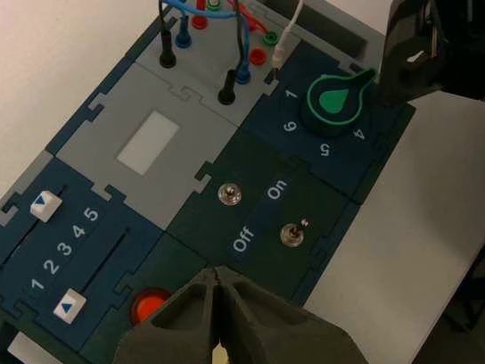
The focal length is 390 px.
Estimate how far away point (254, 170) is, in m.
0.291
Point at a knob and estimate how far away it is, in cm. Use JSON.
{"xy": [332, 104], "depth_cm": 28.3}
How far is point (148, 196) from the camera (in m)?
0.282
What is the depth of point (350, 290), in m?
0.361
